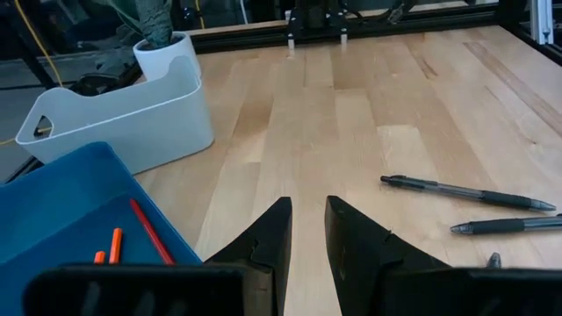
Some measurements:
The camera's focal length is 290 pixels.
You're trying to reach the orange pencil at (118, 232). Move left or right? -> Left
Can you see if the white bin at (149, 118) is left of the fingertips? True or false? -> True
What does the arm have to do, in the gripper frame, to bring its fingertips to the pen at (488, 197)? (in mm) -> Right 175 mm, down 62 mm and forward 132 mm
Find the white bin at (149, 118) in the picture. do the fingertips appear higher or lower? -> Lower
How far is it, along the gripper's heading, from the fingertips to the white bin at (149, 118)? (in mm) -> 205 mm
